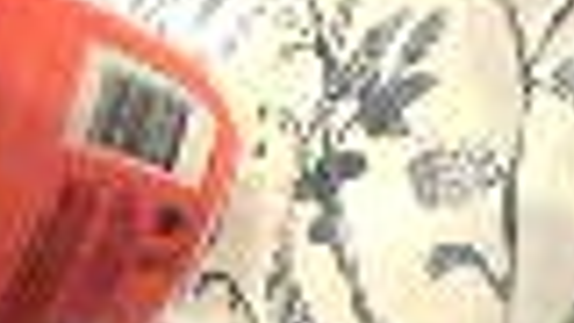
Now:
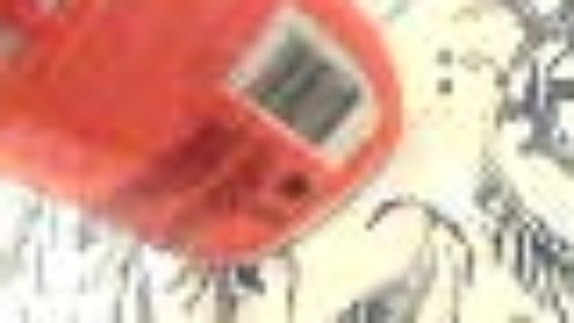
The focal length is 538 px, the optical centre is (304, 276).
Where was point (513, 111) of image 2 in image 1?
[305, 186]
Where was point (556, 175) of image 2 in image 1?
[330, 269]
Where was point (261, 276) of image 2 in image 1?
out of view
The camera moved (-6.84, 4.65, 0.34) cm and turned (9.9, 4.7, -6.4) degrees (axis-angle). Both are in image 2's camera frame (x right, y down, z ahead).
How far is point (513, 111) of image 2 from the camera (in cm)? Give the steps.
Same point in image 1: (305, 186)
Lens distortion: too large to triangulate
Depth: about 14.2 cm
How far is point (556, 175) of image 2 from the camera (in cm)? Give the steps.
Same point in image 1: (330, 269)
Lens distortion: too large to triangulate
Depth: about 12.7 cm
